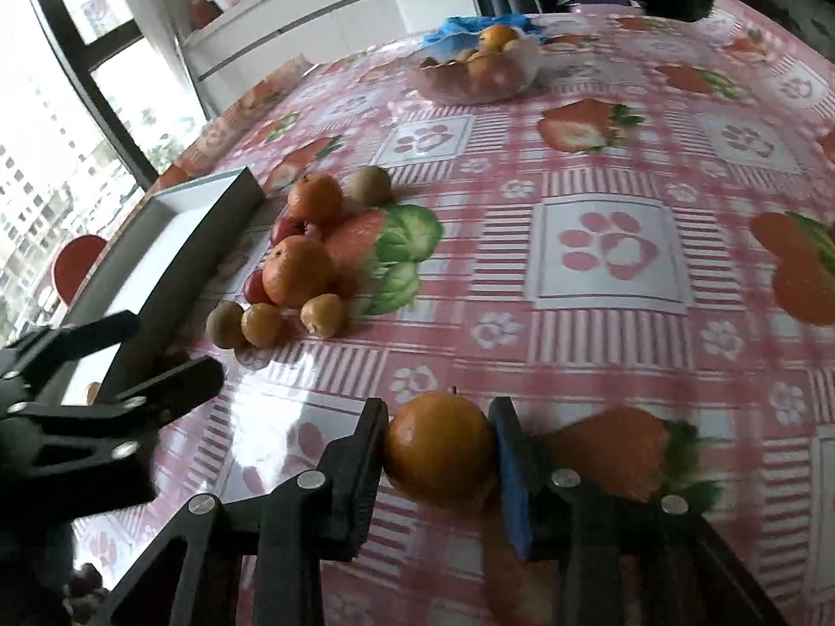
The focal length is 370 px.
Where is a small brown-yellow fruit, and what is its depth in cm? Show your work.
Pixel: (322, 316)
Endpoints: (313, 298), (336, 333)
Size in pixels = √((336 - 313)² + (333 - 298)²) = 42 px
Actual size ≈ 2.0 cm
Distance from the camera = focal length · actual size / size in pixels = 370 · 2.0 / 42 = 17.6 cm
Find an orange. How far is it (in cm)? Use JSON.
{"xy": [299, 270], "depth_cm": 17.7}
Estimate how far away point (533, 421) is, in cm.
12.8
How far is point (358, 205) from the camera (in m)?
0.240
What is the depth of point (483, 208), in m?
0.201
